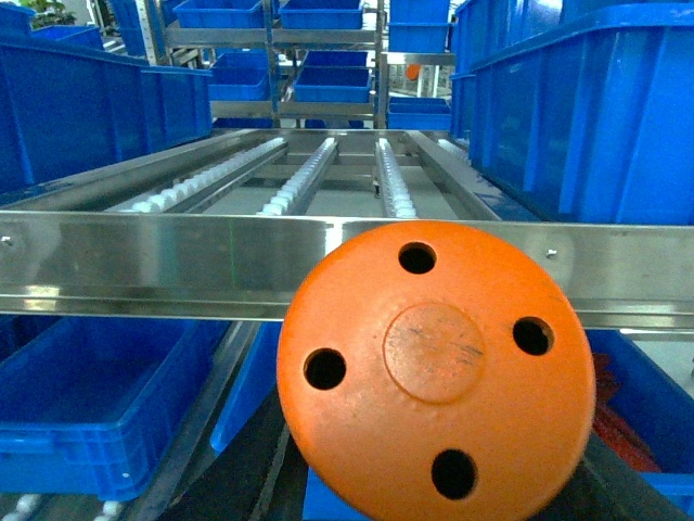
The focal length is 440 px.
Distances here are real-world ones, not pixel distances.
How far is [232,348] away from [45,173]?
690mm

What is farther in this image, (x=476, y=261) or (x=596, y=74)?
(x=596, y=74)

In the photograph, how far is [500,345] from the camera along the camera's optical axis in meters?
0.06

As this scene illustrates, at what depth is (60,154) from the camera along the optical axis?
0.56m

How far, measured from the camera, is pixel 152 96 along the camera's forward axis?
85.5 centimetres

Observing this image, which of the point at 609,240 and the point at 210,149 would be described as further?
the point at 210,149

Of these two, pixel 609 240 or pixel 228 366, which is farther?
pixel 228 366

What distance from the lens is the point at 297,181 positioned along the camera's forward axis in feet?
2.12

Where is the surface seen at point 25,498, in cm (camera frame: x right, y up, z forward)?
(-55.4, -38.5, 73.6)

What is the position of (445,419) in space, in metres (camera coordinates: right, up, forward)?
(0.013, -0.021, 0.063)

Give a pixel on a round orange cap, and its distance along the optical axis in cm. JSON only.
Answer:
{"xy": [436, 364], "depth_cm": 6.3}

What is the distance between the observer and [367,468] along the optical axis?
6.2 centimetres

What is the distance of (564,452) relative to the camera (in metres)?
0.06

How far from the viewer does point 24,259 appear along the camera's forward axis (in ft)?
1.26

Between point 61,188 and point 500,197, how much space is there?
477mm

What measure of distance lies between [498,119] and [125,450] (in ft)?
2.44

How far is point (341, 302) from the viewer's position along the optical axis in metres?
0.07

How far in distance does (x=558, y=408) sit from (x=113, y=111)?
0.78 m
